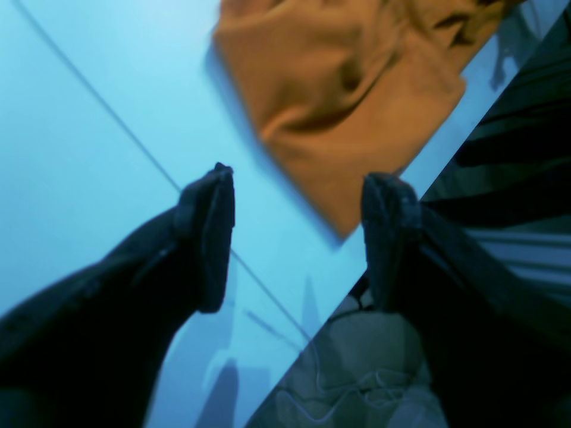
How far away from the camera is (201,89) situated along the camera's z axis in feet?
0.628

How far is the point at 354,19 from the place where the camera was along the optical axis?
8.95 inches

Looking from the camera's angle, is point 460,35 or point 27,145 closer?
point 27,145

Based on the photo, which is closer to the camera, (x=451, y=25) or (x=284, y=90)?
(x=284, y=90)

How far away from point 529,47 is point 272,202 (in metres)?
0.405

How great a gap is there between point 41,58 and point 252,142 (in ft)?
0.360

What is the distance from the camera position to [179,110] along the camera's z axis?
186mm

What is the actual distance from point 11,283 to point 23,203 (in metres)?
0.037

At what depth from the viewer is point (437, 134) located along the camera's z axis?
296mm

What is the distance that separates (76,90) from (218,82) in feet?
0.239

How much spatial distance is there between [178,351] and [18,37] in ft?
0.572

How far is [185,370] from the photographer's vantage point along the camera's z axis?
0.191m

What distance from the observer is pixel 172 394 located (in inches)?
7.38

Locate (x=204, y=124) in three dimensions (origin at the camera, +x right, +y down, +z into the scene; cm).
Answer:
(-4.7, -5.2, 19.3)

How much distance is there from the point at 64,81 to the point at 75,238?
0.076 metres

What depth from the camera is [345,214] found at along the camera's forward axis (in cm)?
23.9

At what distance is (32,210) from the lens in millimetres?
156

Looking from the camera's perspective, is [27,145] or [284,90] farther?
[284,90]

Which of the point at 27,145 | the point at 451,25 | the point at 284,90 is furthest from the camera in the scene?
the point at 451,25

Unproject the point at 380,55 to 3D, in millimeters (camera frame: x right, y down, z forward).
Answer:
(76, -127, 256)

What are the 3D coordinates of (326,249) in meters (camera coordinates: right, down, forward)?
(0.030, 0.026, 0.234)

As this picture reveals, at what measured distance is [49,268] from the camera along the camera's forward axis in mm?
159

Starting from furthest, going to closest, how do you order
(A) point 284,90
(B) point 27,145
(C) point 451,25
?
1. (C) point 451,25
2. (A) point 284,90
3. (B) point 27,145
